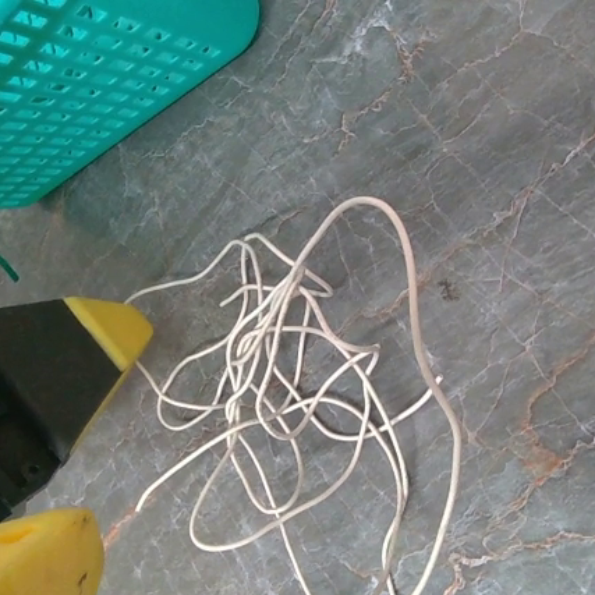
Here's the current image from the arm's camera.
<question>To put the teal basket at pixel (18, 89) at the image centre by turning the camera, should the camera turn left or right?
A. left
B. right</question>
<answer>A</answer>
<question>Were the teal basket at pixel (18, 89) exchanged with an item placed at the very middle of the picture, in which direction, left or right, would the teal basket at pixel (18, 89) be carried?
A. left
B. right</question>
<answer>B</answer>
